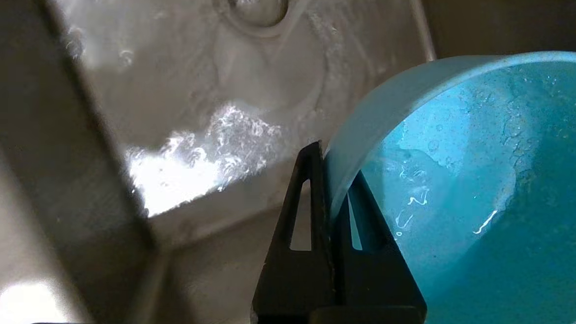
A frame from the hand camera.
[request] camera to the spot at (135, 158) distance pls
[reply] About 39.5 cm.
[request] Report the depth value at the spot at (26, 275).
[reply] About 18.5 cm.
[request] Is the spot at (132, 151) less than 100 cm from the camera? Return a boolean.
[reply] True
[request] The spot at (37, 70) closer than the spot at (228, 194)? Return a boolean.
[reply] True
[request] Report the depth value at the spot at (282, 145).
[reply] About 44.5 cm.
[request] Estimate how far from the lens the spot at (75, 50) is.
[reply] About 36.9 cm.
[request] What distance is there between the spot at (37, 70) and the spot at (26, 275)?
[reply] About 19.2 cm.
